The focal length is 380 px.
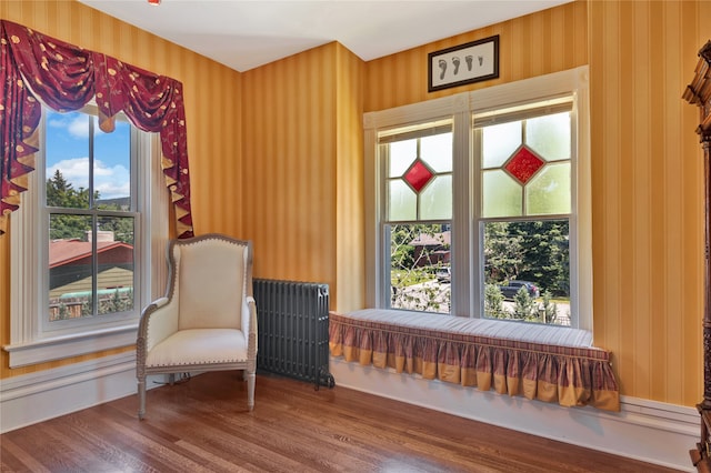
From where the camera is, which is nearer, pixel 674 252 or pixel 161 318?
pixel 674 252

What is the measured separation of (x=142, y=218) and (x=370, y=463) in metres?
2.37

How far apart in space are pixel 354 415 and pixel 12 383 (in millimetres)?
2042

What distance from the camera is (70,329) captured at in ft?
8.41

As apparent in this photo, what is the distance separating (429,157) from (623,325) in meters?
1.76

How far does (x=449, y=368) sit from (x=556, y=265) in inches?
39.9

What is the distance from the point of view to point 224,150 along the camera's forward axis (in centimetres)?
349

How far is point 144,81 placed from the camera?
283 centimetres

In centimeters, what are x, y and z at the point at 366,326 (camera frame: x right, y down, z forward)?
(8, 67, 283)

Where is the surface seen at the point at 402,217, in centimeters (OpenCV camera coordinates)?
(40, -16, 324)

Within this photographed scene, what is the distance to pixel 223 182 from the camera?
11.4 feet

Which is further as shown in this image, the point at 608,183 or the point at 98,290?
the point at 98,290

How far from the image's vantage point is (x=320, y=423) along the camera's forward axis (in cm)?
237

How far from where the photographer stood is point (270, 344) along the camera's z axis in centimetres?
320

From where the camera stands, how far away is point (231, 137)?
11.7ft

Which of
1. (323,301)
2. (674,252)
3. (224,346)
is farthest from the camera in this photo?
(323,301)

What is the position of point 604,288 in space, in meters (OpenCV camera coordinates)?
(1.37, 0.28, 2.11)

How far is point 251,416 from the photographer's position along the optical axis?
2.44m

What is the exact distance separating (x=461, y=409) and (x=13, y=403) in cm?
271

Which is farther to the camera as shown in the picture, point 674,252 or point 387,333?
point 387,333

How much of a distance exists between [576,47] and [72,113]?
3.40 metres

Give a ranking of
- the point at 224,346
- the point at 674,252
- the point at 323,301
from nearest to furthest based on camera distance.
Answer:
1. the point at 674,252
2. the point at 224,346
3. the point at 323,301

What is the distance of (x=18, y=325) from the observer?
229 cm
